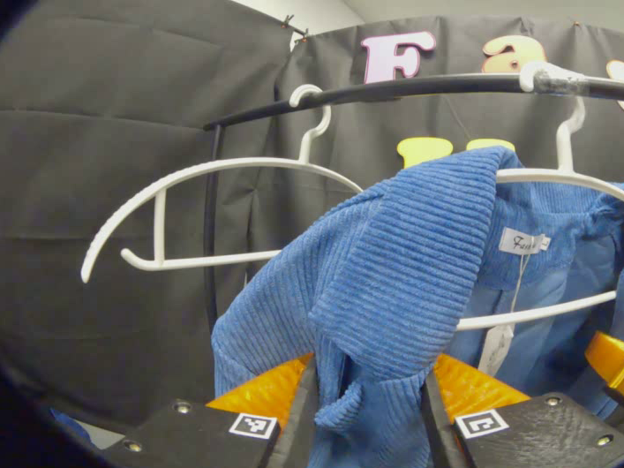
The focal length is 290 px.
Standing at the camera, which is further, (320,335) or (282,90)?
(282,90)

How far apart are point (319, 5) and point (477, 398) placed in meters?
2.365

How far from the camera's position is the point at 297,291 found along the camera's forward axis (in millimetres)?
130

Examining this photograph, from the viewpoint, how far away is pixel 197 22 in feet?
2.456

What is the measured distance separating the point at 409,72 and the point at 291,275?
0.899 metres

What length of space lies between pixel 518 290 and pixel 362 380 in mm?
138

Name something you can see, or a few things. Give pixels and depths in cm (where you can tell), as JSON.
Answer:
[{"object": "white hanger", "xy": [568, 174]}, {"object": "black rail", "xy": [419, 88], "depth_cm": 19.3}, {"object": "blue corduroy jacket", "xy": [409, 258], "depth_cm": 10.3}]

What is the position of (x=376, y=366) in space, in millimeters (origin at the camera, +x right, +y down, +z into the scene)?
(23, 62, 101)

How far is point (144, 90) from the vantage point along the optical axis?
27.56 inches

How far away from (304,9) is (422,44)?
50.04 inches

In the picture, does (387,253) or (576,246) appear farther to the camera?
(576,246)

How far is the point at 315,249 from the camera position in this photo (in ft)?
0.422

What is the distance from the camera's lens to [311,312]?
0.396ft

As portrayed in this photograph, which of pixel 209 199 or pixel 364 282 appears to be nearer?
pixel 364 282

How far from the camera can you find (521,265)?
153 millimetres

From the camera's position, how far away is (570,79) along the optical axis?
0.319ft

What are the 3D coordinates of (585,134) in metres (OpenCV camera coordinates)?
(0.677, -0.273, 0.409)

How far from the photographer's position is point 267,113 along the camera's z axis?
0.316m
